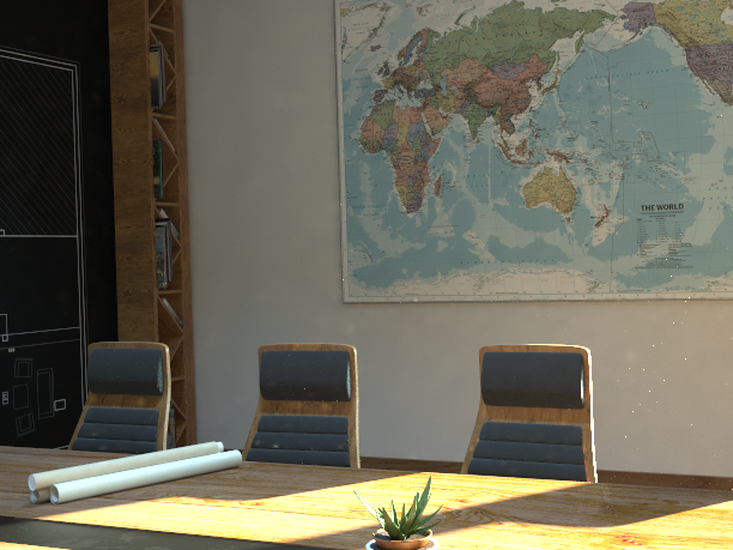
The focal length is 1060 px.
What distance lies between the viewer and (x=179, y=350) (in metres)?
7.70

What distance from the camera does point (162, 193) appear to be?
24.2 ft

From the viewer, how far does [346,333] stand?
23.6 feet

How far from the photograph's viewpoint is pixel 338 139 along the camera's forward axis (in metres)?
7.15

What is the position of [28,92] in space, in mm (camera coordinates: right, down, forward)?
(-2199, -1189, 7080)

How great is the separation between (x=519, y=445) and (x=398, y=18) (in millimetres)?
4100

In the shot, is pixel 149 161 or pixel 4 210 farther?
pixel 149 161

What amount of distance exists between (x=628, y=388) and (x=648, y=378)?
143mm

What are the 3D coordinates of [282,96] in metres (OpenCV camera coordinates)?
(-0.58, -1.24, 7.38)

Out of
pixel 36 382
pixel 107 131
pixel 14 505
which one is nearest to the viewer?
pixel 14 505

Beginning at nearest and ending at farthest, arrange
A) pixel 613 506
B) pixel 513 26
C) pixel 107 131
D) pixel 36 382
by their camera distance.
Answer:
pixel 613 506, pixel 513 26, pixel 36 382, pixel 107 131

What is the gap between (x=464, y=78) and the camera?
6719 mm

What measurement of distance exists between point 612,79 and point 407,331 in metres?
2.08

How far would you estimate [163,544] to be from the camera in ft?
8.08

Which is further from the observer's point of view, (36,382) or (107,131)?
(107,131)

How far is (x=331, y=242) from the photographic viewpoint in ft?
23.7

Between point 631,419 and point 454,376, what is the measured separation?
1.18m

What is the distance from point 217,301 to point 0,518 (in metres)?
4.91

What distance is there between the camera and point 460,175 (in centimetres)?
675

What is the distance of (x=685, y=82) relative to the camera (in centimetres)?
606

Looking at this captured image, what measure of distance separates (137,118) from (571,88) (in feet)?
9.84

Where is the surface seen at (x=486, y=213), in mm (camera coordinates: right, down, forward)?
(762, -387, 6672)

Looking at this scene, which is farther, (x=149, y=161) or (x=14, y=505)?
(x=149, y=161)
